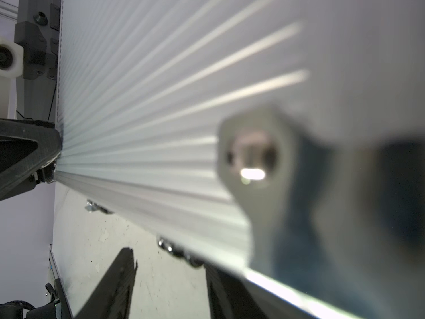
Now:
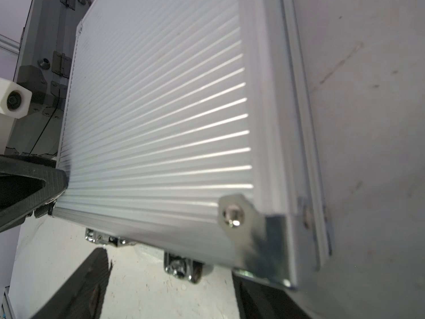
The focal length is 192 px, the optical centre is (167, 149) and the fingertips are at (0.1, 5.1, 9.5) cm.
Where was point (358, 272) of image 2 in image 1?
out of view
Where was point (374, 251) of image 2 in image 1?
out of view
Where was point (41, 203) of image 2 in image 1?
[37, 166]
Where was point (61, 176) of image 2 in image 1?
[54, 136]
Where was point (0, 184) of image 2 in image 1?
out of view
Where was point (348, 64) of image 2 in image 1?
out of view
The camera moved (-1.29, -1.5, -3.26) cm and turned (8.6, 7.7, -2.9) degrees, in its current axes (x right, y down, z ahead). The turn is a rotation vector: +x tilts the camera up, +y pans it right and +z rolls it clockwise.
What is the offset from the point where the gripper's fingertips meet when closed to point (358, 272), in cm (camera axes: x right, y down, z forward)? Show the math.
In image 1: out of view, so can't triangulate
Depth ≈ 7.8 cm
Right of the camera ≈ 7.8 cm
Down from the camera ≈ 4.7 cm
Offset = (right, down, depth) - fingertips = (7.8, 4.7, 7.8) - (0.1, 5.1, 9.5) = (7.7, -0.4, -1.7) cm
Between the fingers? no
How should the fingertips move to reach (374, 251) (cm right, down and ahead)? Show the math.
In image 1: out of view, so can't triangulate
Depth ≈ 7.7 cm
Right of the camera ≈ 8.4 cm
Down from the camera ≈ 3.8 cm
Offset = (right, down, depth) - fingertips = (8.4, 3.8, 7.7) - (0.1, 5.1, 9.5) = (8.3, -1.3, -1.8) cm
Between the fingers? no
